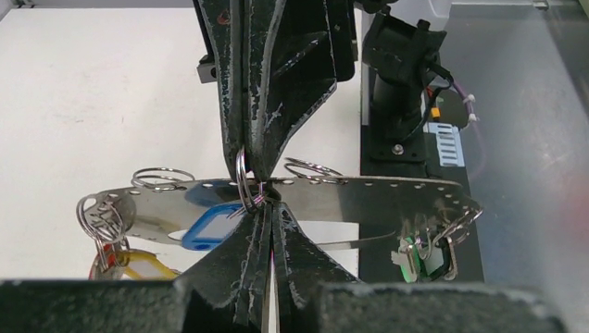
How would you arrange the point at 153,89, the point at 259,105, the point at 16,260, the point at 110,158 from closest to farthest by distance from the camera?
the point at 259,105 < the point at 16,260 < the point at 110,158 < the point at 153,89

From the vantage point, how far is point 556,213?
1.534 feet

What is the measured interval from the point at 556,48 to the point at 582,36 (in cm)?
5.5

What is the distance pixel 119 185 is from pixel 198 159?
0.106 m

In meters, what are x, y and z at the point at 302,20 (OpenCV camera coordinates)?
(0.003, -0.061, 0.168)

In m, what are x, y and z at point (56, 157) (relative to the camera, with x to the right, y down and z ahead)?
(-0.330, -0.012, 0.537)

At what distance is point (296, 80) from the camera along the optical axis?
0.170m

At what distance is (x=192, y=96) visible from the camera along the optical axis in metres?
0.592

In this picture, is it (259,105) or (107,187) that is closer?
(259,105)

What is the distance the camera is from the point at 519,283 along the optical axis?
1.386 ft

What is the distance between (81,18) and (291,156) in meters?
0.514

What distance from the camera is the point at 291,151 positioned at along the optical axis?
53.1cm

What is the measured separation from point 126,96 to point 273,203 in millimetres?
535

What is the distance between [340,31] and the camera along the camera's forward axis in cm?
17.5

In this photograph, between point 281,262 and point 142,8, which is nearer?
point 281,262

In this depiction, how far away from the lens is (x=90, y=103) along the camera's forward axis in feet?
1.952

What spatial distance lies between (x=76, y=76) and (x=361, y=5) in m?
0.531

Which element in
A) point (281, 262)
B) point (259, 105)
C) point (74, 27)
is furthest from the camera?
point (74, 27)

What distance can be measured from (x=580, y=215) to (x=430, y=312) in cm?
53.3

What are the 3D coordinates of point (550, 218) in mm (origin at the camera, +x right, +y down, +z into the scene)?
(288, 59, 464)

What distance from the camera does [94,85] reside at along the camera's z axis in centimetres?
61.6

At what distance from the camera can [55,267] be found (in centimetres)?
44.7

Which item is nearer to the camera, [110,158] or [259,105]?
[259,105]
